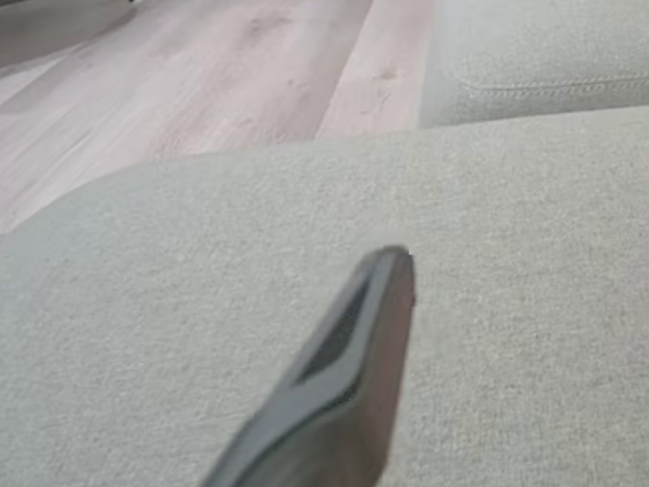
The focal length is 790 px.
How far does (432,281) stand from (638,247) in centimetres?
9.2

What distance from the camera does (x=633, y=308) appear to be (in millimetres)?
298

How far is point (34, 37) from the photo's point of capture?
7.610 ft

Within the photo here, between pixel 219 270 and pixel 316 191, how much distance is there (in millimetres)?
79

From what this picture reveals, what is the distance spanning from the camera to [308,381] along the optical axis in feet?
0.28

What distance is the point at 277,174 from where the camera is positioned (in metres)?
0.50

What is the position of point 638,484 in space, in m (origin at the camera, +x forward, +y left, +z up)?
(0.236, -0.096, -0.077)

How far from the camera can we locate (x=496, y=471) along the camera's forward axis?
0.26m

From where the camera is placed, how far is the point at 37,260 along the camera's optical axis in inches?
18.72

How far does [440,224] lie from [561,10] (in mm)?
419

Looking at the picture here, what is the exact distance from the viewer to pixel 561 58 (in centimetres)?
65.1

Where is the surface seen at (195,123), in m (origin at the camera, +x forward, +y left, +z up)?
(1.603, 0.231, 0.228)

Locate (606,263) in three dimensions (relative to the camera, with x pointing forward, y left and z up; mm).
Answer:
(327, -119, -10)

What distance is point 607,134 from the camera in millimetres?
447

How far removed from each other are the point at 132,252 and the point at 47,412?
0.12m

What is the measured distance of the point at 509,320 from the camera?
0.31 m

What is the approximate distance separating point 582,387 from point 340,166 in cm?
24.7

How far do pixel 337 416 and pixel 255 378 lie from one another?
0.25m
